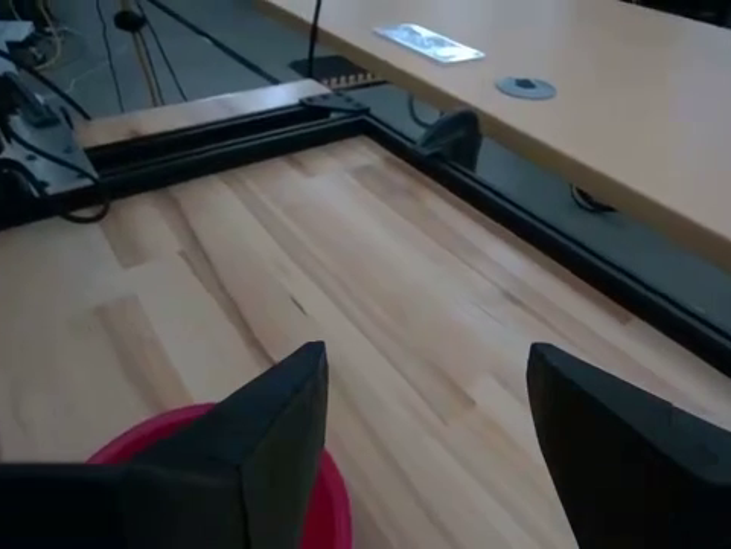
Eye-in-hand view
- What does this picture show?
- A gripper's two dark fingers are over a wooden tabletop edged with black rails, with a round red container partly hidden behind the left finger and another desk at the upper right.
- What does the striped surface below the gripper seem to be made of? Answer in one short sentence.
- It seems to be made of wood.
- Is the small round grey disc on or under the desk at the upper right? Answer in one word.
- On
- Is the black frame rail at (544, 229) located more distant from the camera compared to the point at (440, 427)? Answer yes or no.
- yes
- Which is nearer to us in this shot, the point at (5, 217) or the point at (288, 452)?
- Between the point at (5, 217) and the point at (288, 452), the one that comes first in depth is the point at (288, 452).
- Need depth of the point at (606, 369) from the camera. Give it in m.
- The camera is separated from the point at (606, 369) by 0.324 metres.
